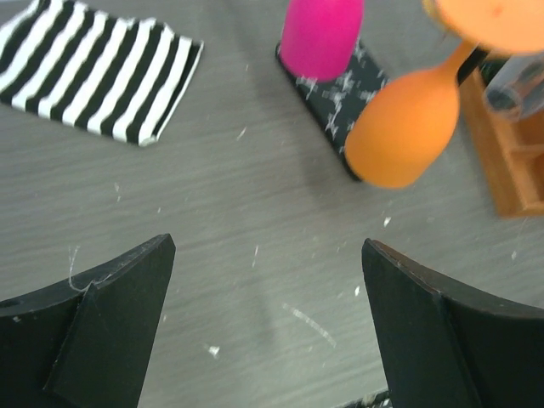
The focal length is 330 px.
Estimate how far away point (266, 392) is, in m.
0.374
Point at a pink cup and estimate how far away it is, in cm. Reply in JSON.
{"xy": [320, 36], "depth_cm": 32.0}
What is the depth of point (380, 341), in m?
0.125
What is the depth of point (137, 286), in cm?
10.9
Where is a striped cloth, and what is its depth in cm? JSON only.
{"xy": [89, 70], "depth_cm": 49.1}
